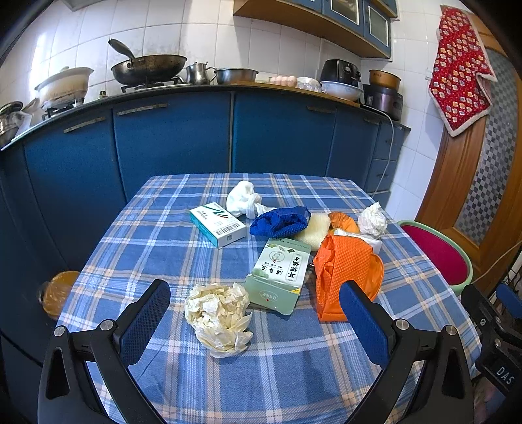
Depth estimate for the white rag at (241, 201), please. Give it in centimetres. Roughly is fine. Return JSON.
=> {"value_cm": 31}
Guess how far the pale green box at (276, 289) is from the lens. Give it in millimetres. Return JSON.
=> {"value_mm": 190}
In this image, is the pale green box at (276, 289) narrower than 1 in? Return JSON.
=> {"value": false}
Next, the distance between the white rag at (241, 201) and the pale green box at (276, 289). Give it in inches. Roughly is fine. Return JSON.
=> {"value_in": 6}
